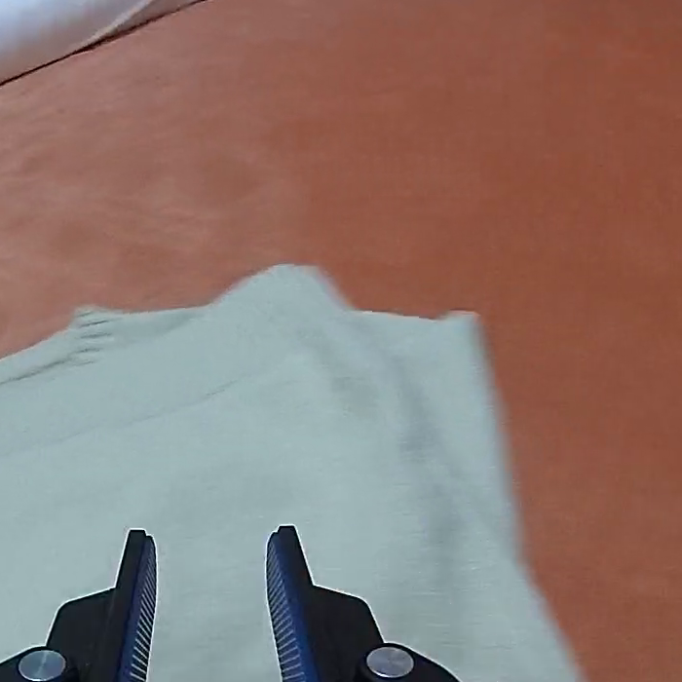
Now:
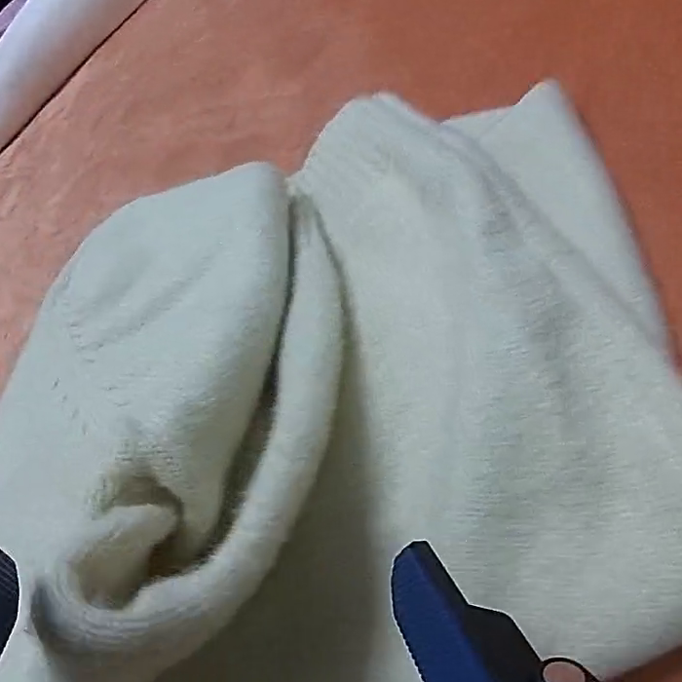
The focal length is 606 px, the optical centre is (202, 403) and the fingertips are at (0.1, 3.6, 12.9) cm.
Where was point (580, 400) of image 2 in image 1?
[454, 596]
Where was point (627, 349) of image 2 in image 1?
[494, 559]
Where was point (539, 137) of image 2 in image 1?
[447, 360]
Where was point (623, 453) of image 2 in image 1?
[481, 638]
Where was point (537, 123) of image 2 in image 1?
[448, 347]
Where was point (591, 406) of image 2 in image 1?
[462, 601]
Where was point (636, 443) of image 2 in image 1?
[492, 632]
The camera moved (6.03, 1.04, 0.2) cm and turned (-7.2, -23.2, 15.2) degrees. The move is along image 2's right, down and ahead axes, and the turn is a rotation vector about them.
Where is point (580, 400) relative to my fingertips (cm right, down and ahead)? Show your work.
Same point in image 1: (454, 596)
Lens distortion: large, but it mostly cancels out here
With the camera's turn undone = (454, 596) rotated by (7.2, 23.2, -15.2) degrees = (858, 432)
Parallax in x = 858 − 580 = 278 px
Pixels from centre = 858 − 202 = 656 px
Depth = (focal length × move right − pixels from centre × move ahead) / parallax = (606 × 6.03 − 656 × 0.2) / 278 = (3654.18 − 131.2) / 278 = 3522.98 / 278 = 12.7 cm
Right of the camera ≈ 9.2 cm
Down from the camera ≈ -0.1 cm
From the fingertips = (right, down, depth) − fingertips = (9.2, -0.1, 12.7) − (0.1, 3.6, 12.9) = (9.1, -3.7, -0.2) cm
Is that point where the fingertips would close? no
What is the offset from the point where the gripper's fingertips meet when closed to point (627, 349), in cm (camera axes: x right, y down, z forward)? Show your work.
Same point in image 1: (494, 559)
Lens distortion: large, but it mostly cancels out here
With the camera's turn undone = (494, 559) rotated by (7.2, 23.2, -15.2) degrees = (920, 372)
Parallax in x = 920 − 627 = 293 px
Pixels from centre = 920 − 202 = 718 px
Depth = (focal length × move right − pixels from centre × move ahead) / parallax = (606 × 6.03 − 718 × 0.2) / 293 = (3654.18 − 143.6) / 293 = 3510.58 / 293 = 12.0 cm
Right of the camera ≈ 10.4 cm
Down from the camera ≈ -1.3 cm
From the fingertips = (right, down, depth) − fingertips = (10.4, -1.3, 12.0) − (0.1, 3.6, 12.9) = (10.3, -4.9, -0.9) cm
Is that point where the fingertips would close? no
